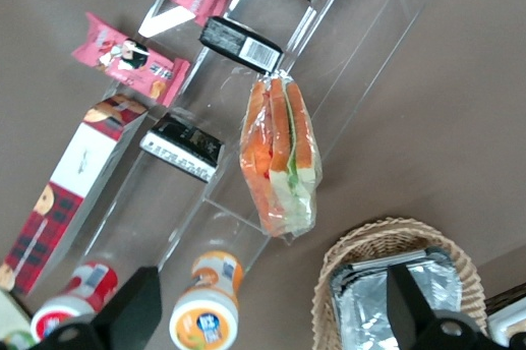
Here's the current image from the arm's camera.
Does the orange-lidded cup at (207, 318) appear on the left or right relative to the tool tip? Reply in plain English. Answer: To reach the orange-lidded cup at (207, 318), the hand has to go left.
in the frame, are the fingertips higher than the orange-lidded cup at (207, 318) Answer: Yes.
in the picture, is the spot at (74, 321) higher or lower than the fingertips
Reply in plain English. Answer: In the picture, the spot at (74, 321) appears lower than the fingertips.
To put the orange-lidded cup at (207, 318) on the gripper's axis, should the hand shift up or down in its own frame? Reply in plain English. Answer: To aim directly at the orange-lidded cup at (207, 318), the end effector must shift, in its own frame, down.
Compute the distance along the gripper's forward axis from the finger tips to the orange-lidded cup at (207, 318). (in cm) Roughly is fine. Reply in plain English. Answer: Along the tool axis, the orange-lidded cup at (207, 318) sits beyond the tool tip by 15 cm.
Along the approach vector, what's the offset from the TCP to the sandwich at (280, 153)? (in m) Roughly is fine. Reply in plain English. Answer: Counting only the direction the gripper points, the sandwich at (280, 153) is ahead of the jaw tips by 0.12 m.
